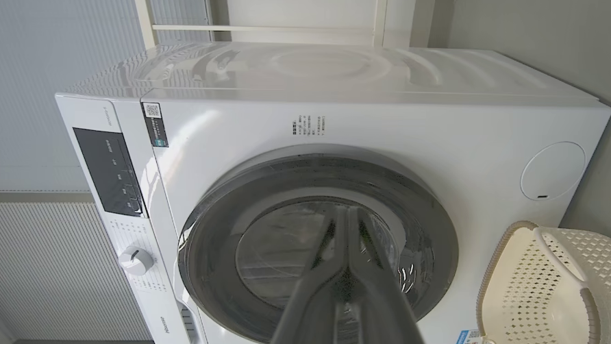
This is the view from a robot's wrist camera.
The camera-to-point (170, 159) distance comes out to 47.7 cm.
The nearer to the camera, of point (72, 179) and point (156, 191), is point (156, 191).
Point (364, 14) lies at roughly 110.3 cm from the camera.
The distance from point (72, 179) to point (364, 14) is 126.0 cm.
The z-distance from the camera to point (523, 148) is 45.9 cm.
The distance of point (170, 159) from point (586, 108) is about 57.5 cm.
